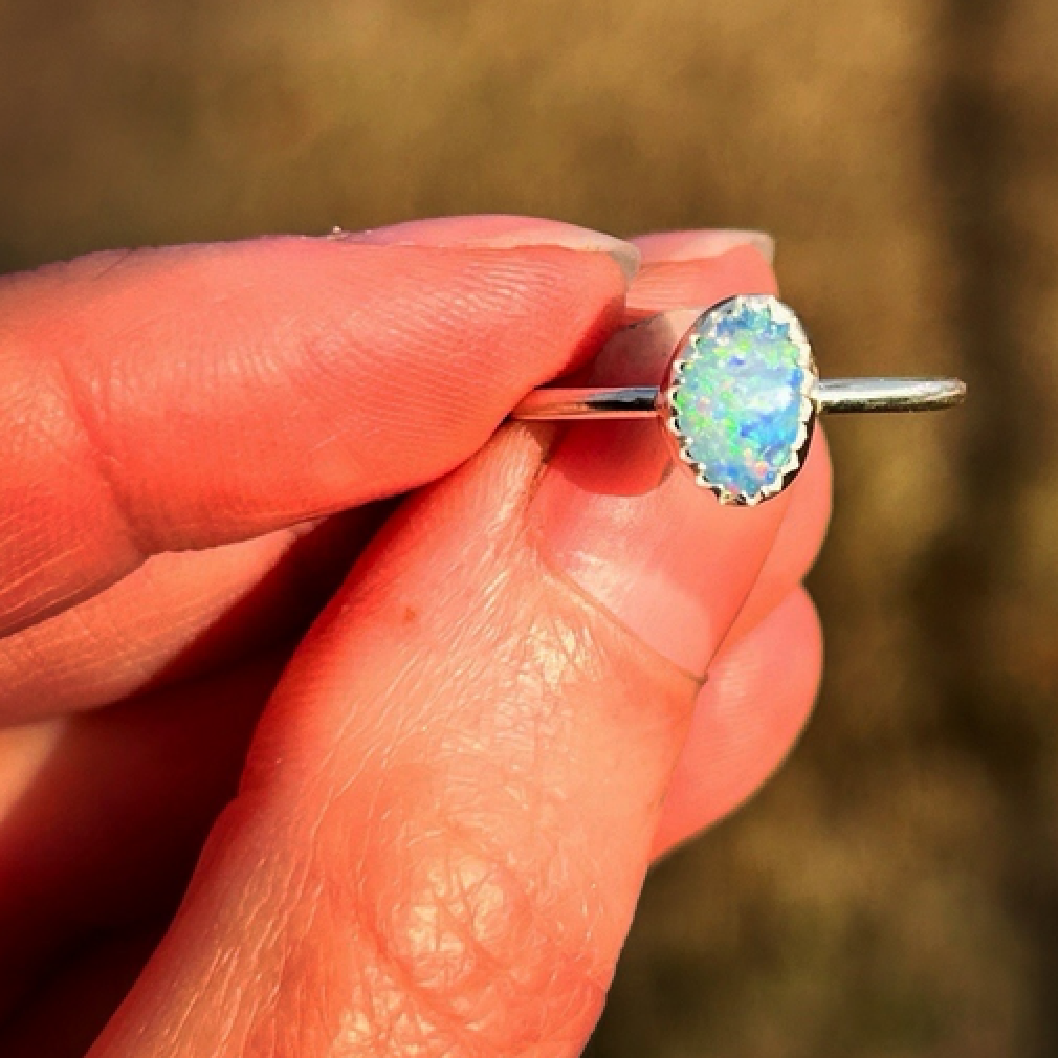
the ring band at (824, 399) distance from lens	9.2 cm
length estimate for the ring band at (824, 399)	1.9 cm
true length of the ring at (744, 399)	1.9 cm
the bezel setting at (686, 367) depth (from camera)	9.1 cm
